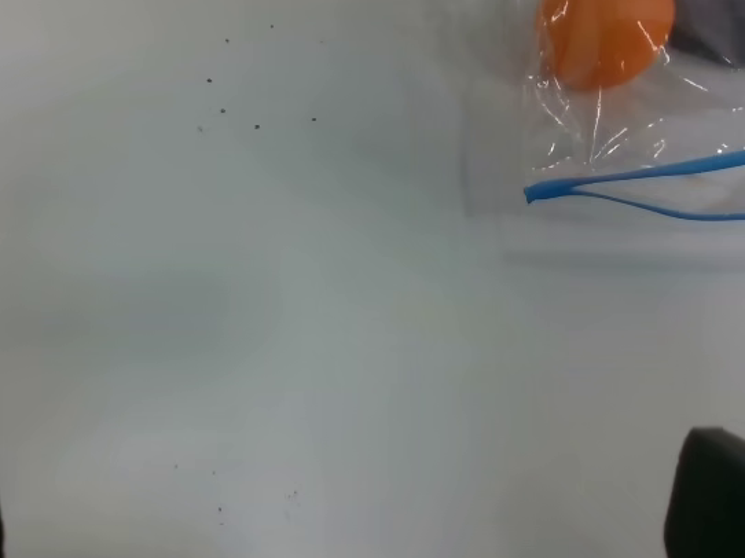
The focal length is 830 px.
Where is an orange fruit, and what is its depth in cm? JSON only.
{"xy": [605, 14], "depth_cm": 45.8}
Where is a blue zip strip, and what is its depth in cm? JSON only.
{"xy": [560, 187], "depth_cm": 45.2}
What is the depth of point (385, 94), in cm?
48.8
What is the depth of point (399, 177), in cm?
45.6
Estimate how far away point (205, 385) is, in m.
0.391
